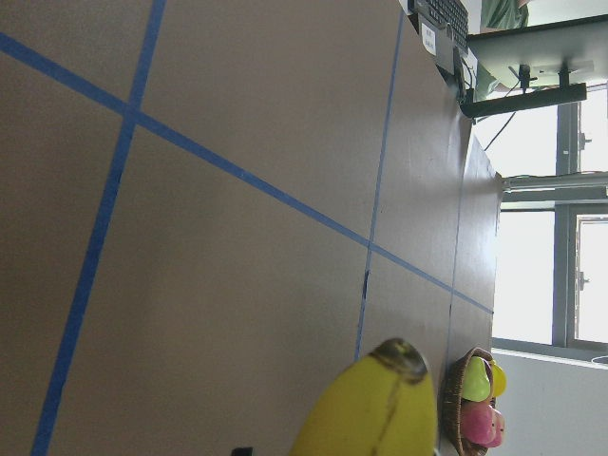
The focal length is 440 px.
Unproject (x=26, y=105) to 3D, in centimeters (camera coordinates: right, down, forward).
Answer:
(-16.4, -7.3, 25.9)

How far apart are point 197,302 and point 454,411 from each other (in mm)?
680

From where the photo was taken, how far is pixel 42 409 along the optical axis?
267 millimetres

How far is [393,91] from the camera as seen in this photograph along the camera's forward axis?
684mm

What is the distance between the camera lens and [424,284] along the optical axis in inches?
31.47

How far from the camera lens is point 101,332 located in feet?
0.977

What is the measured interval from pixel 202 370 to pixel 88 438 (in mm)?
101

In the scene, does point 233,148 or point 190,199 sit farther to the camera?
point 233,148

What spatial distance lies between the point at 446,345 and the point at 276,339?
0.563 meters

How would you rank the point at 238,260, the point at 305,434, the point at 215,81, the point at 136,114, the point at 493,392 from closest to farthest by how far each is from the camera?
the point at 305,434 → the point at 136,114 → the point at 215,81 → the point at 238,260 → the point at 493,392

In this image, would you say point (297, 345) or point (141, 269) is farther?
point (297, 345)

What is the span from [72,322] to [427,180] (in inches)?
25.89

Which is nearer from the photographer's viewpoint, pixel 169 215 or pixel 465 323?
pixel 169 215

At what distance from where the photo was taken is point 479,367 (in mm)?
890

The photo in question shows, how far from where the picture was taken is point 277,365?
453mm

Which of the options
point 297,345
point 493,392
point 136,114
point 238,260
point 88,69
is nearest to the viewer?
point 88,69

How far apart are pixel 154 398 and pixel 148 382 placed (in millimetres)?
14

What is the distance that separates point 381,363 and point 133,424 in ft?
0.855

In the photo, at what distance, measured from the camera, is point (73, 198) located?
283mm

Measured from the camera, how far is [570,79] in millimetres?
1100

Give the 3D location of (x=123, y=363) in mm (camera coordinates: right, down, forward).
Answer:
(-128, 94, 311)

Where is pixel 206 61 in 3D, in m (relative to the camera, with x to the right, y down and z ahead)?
(-0.082, -0.143, 0.373)

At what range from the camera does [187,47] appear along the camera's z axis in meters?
0.356
